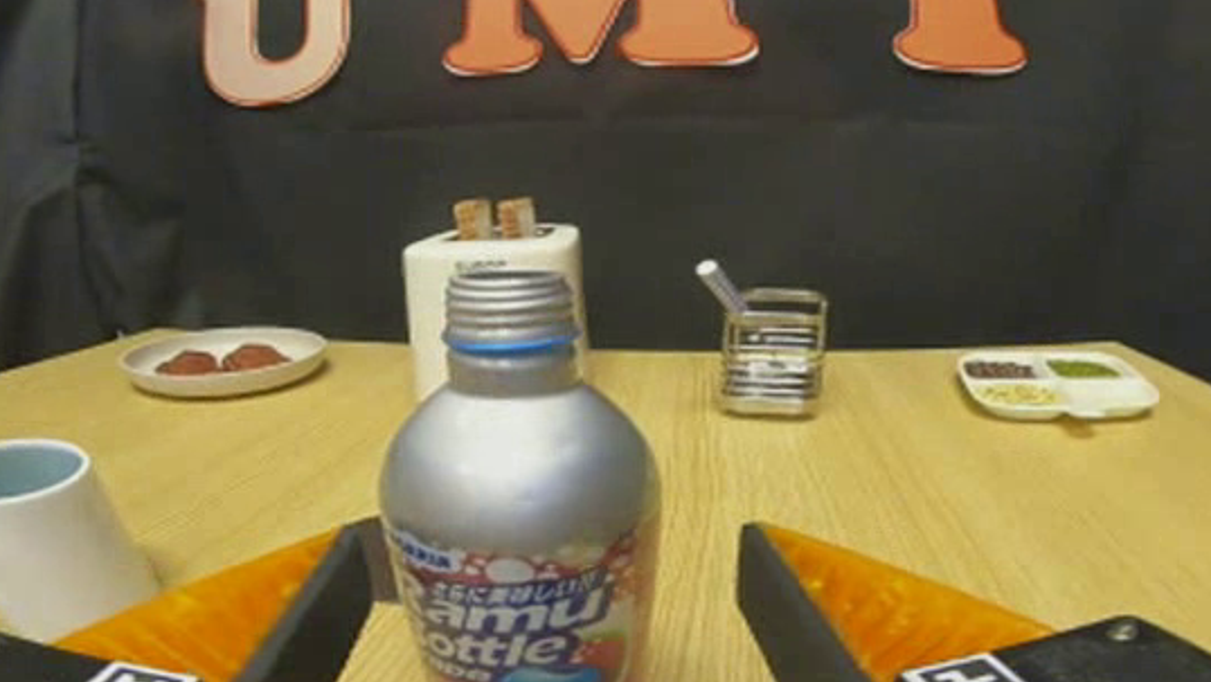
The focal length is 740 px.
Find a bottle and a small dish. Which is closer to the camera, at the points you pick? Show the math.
Bottle: at (516, 469), depth ≈ 16.2 cm
Small dish: at (185, 386), depth ≈ 63.6 cm
Depths: 16.2 < 63.6
Closer to the camera: bottle
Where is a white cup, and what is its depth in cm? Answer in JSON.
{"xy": [25, 514], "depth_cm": 20.7}
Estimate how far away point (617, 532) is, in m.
0.167
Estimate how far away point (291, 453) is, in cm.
50.3
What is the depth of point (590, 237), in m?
0.920
